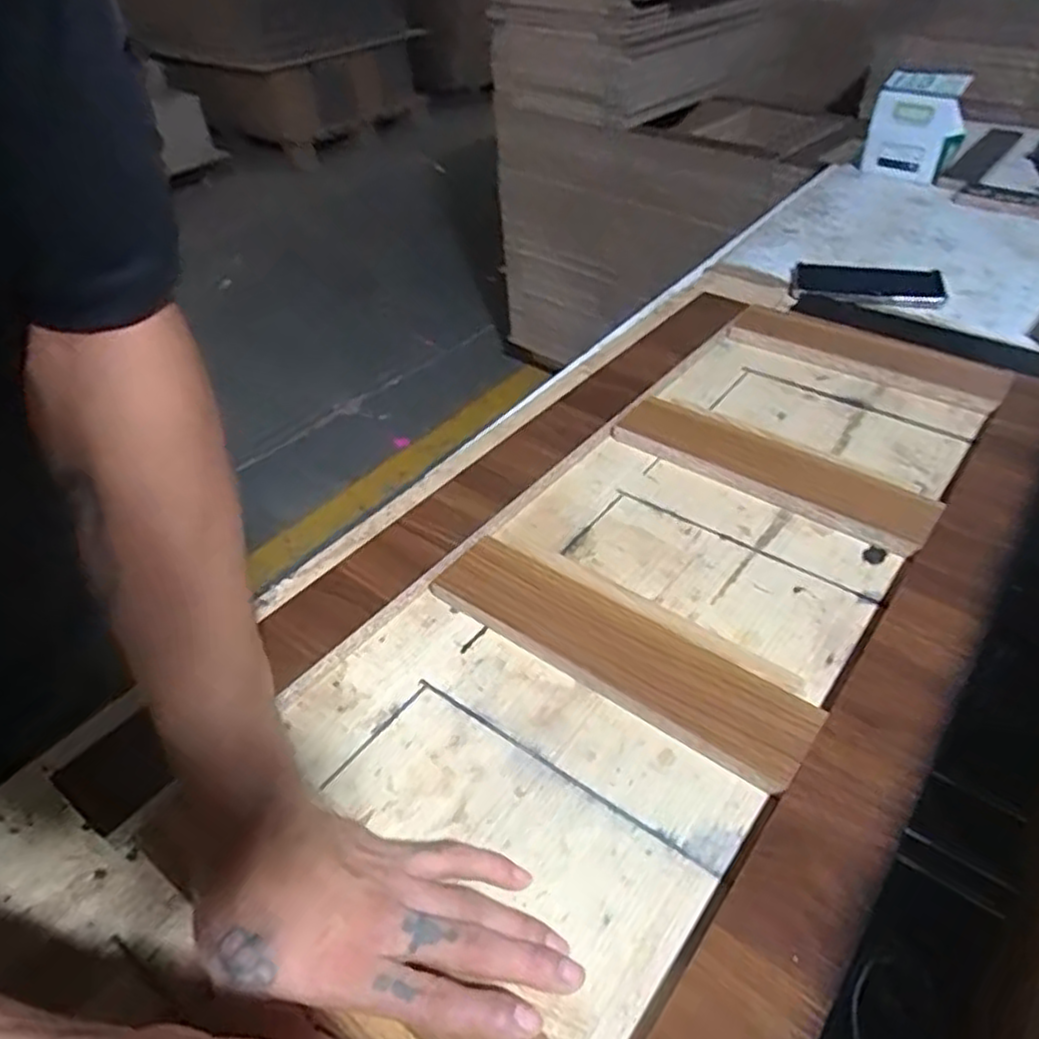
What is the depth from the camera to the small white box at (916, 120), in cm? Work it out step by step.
Edge pixels: (942, 71), (916, 185)
Real size across the view ≈ 17.4 cm
Size in the image = √((942 − 916)² + (185 − 71)²) = 117 px
Focal length ≈ 730 px
Depth = focal length × real size ÷ size in the image = 730 × 17.4 ÷ 117 = 108.6 cm
